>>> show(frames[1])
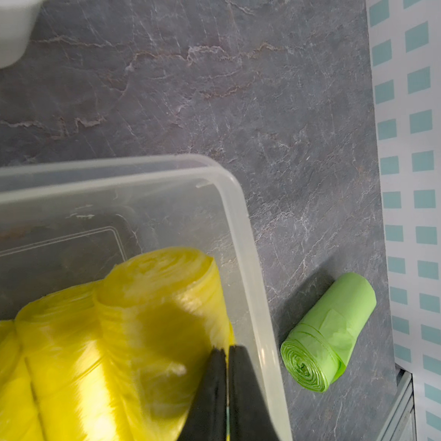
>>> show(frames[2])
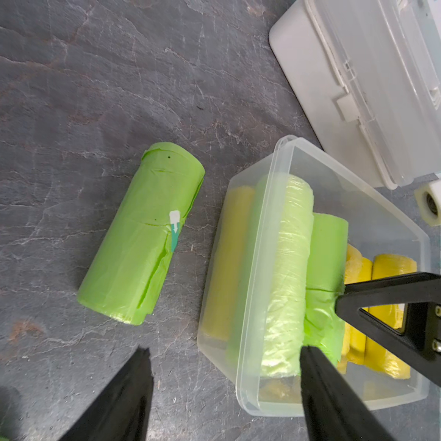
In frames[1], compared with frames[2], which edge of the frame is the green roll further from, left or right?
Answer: left
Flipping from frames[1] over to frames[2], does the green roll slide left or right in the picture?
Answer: left
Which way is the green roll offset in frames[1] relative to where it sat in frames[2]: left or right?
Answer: right
